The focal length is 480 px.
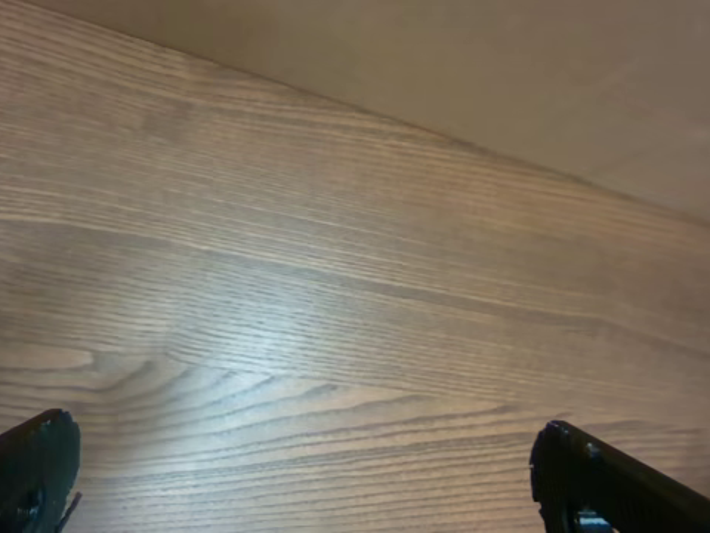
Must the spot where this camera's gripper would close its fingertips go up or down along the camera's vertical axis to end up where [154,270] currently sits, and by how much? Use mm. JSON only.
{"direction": "up", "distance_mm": 31}

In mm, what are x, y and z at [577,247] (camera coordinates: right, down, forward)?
(241, -20, 548)

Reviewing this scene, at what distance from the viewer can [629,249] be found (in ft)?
1.916

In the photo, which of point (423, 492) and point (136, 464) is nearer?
point (136, 464)

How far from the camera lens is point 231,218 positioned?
1.259 ft

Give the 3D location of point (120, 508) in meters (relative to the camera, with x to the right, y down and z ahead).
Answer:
(-0.159, 0.164, 0.309)

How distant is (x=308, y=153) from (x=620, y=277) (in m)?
0.385

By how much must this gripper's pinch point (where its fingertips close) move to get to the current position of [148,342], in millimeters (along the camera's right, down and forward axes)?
(-141, 22, 243)

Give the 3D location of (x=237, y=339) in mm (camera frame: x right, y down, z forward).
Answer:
(-92, 57, 367)

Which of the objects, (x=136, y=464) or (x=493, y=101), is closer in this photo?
(x=136, y=464)

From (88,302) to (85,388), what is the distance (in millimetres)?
60

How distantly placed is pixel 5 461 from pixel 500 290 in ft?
1.524

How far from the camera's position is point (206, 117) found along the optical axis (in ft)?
1.283

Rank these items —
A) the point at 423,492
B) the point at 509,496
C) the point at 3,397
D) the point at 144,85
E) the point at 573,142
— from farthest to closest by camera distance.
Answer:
1. the point at 573,142
2. the point at 509,496
3. the point at 423,492
4. the point at 144,85
5. the point at 3,397

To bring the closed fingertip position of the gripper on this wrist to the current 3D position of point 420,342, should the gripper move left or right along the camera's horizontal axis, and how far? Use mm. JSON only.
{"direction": "right", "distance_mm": 68}

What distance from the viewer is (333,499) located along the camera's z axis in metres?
0.375

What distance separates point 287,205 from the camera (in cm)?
40.7

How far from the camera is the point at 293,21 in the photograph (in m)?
0.348

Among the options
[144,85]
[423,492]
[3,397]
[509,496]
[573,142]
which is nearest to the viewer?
[3,397]

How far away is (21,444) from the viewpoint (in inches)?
2.85

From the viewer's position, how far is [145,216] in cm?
35.4

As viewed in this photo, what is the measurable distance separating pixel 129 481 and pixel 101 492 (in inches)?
0.72

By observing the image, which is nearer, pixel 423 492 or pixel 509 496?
pixel 423 492

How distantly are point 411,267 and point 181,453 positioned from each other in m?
0.250

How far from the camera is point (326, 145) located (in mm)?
436

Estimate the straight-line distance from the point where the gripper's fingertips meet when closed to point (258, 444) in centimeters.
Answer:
28.9

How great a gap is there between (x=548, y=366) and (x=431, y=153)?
24.2cm
